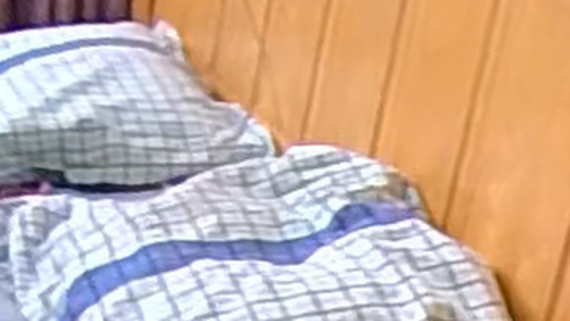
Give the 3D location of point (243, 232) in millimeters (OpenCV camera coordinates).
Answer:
(-37, 64, 1081)

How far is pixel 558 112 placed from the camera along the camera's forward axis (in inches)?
38.34

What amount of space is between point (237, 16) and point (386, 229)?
0.771m

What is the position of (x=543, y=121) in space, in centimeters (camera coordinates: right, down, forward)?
(21.4, -3.2, 99.4)

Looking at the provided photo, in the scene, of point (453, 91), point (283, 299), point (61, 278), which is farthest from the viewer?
point (453, 91)

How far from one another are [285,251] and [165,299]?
0.147 m

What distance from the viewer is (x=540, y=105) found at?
100.2 centimetres

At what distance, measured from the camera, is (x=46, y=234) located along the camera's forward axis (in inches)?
47.39

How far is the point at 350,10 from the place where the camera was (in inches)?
59.73

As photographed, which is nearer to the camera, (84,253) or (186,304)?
(186,304)

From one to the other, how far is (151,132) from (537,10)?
1.990ft

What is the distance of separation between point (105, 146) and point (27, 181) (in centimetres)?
9.8

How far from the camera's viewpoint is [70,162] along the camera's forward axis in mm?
1440

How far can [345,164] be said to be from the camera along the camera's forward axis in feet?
3.851

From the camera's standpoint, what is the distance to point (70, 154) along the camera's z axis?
1439 millimetres

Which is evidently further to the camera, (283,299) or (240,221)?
(240,221)

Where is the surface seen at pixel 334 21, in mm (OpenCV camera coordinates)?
(63, -179, 1561)

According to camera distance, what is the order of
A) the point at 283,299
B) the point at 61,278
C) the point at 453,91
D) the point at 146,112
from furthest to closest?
the point at 146,112, the point at 453,91, the point at 61,278, the point at 283,299

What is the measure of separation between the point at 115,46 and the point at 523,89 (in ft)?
2.552

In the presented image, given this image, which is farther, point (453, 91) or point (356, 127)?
point (356, 127)

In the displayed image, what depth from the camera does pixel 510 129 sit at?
1.053 m

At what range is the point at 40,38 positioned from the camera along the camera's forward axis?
1.790 metres

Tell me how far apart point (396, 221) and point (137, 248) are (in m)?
0.227
